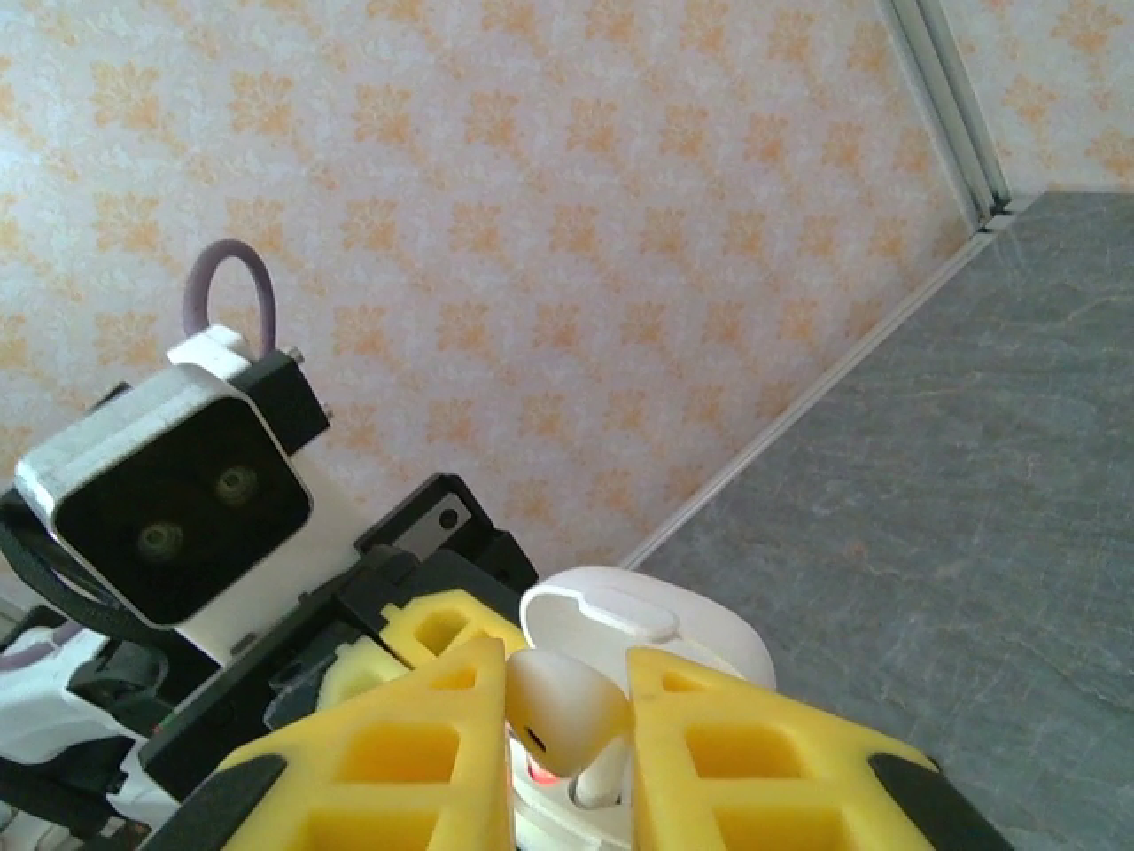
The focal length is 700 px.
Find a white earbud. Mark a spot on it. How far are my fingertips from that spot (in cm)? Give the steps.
Where the fingertips would meet: pixel (576, 680), depth ≈ 9.3 cm
White earbud: pixel (569, 713), depth ≈ 8.7 cm
Ahead = object depth − fingertip depth = 8.7 − 9.3 = -0.6 cm
Right of the fingertips ≈ -0.1 cm
Down from the fingertips ≈ 0.2 cm
Distance = √(ahead² + right² + down²) = √((-0.6)² + (-0.1)² + 0.2²) = 0.6 cm
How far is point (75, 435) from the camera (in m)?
0.14
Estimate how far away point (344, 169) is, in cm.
58.9
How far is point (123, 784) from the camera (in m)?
0.42
